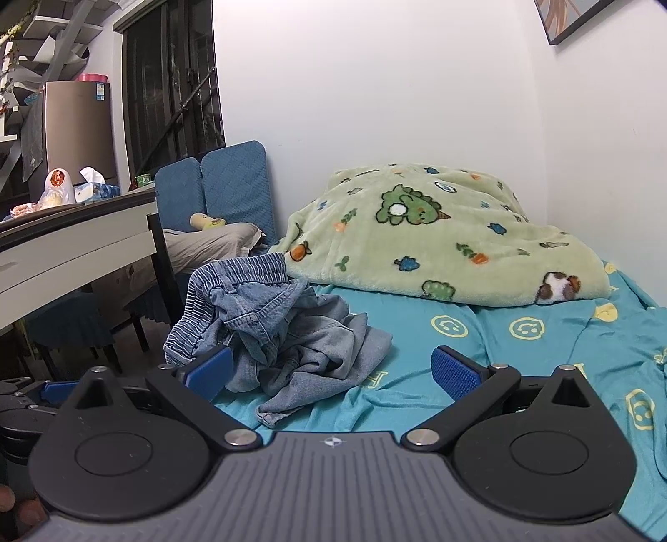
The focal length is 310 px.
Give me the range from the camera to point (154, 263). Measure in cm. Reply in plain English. Relative to the camera, point (154, 263) sits at a depth of 83.8 cm.
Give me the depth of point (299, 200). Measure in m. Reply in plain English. From the lens, point (299, 200) is about 1.385 m away.
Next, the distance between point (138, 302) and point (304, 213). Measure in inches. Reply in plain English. Straight-line distance, point (138, 302) to point (304, 213): 32.1 in.
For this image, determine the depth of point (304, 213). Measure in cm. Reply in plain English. The distance from the camera to point (304, 213) is 99.7 cm.
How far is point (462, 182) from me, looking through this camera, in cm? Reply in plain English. From the lens, point (462, 182) is about 103.1 cm away.
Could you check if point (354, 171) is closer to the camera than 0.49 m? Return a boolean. false
